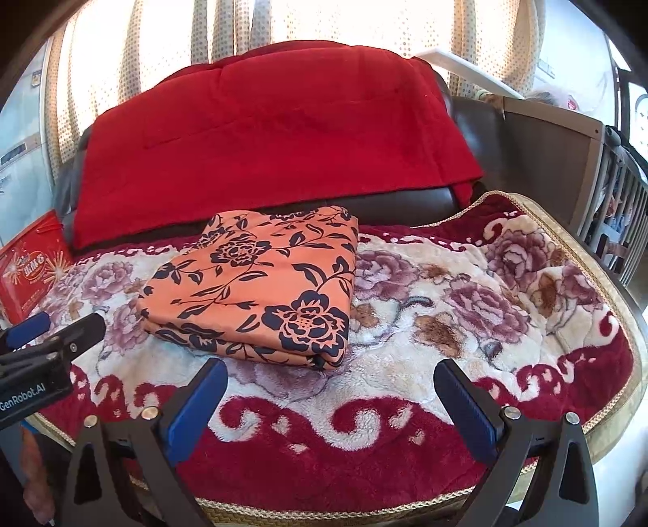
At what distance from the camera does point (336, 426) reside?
184 millimetres

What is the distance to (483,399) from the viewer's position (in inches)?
2.89

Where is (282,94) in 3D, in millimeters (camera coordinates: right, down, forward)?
(-113, -471, 499)

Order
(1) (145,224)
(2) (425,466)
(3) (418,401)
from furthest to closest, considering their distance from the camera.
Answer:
(1) (145,224) > (3) (418,401) > (2) (425,466)

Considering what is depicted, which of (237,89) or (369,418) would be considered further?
(237,89)

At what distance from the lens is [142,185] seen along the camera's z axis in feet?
1.654

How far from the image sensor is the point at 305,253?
0.273 metres

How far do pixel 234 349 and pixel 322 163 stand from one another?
46.4cm

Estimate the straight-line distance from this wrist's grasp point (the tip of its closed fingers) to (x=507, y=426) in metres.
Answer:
0.093

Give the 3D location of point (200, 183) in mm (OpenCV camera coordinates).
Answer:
(-309, -237, 523)

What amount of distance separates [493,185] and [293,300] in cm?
73.0

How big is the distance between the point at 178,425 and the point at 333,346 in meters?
0.144

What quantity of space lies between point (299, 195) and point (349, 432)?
480mm

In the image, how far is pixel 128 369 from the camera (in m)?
0.208

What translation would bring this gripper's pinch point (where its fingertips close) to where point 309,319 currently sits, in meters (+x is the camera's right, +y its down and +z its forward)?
(-0.016, -0.005, 0.079)

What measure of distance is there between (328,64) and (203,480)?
2.702 ft

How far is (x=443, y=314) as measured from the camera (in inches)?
11.06

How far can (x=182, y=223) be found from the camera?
1.730 ft

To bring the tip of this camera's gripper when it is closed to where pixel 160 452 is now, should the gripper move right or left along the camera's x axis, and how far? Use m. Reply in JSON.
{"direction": "left", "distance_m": 0.047}

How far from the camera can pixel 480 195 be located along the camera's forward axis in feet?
1.767

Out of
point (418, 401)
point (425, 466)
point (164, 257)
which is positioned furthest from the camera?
point (164, 257)

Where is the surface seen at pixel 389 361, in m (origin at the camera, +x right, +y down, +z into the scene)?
(0.060, 0.077, 0.232)

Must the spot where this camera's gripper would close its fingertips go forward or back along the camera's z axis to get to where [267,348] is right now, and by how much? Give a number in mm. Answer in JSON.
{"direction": "forward", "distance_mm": 74}

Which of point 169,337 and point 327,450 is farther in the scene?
point 169,337

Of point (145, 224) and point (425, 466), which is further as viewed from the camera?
point (145, 224)

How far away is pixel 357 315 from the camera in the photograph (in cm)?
28.3

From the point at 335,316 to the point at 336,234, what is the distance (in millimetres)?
133
